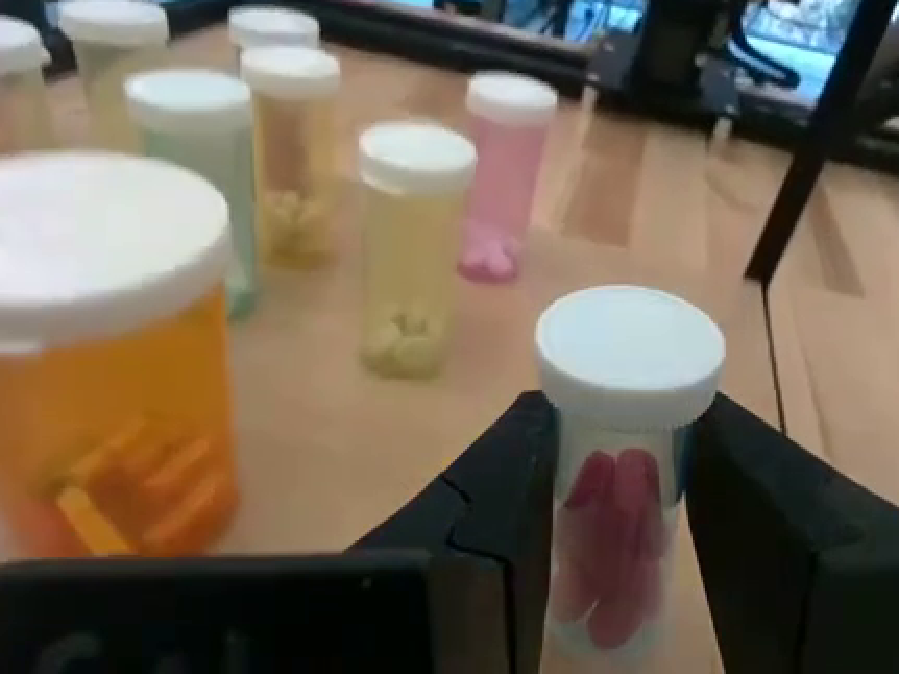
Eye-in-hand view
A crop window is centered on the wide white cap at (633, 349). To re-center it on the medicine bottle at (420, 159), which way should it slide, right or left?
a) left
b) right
a)
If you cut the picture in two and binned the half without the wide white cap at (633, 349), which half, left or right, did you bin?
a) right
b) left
b)
